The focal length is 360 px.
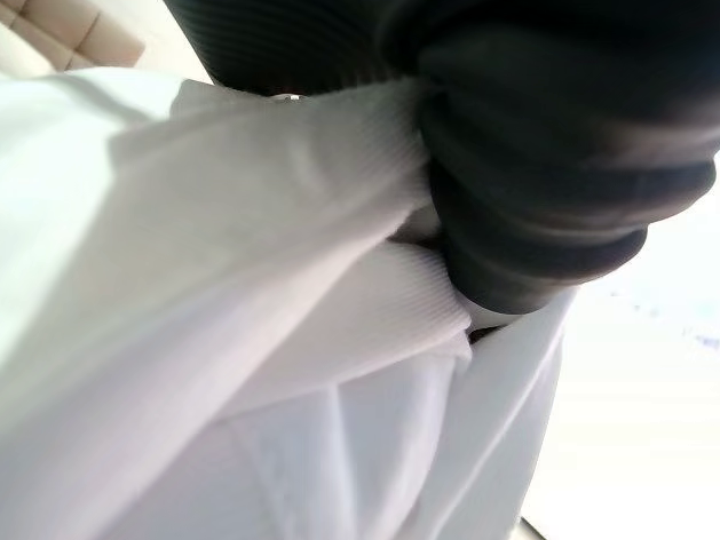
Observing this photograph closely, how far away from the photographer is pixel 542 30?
0.04 meters

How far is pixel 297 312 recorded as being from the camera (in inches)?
2.74

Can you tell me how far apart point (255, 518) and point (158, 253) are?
2.11 inches

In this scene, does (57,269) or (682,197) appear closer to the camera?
(682,197)

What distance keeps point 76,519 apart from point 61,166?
0.245 feet

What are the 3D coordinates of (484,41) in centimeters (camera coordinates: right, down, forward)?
(1.5, -2.7, 4.4)

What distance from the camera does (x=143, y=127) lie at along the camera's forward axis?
8.4cm

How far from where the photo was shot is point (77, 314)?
0.219ft

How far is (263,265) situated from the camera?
6.8cm

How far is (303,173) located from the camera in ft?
0.23

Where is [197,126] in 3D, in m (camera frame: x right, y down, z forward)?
(-0.035, -0.031, 0.080)

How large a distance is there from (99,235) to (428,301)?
0.07m

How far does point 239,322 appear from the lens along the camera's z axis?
0.219 feet

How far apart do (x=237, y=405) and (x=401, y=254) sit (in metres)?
0.05

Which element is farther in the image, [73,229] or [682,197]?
[73,229]

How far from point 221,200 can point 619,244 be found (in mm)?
74

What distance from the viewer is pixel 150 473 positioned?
0.06 m

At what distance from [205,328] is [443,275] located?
4.9cm

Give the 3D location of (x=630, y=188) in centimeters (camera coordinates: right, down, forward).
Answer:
(3.8, -1.1, 4.9)

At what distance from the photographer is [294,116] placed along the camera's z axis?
73 mm
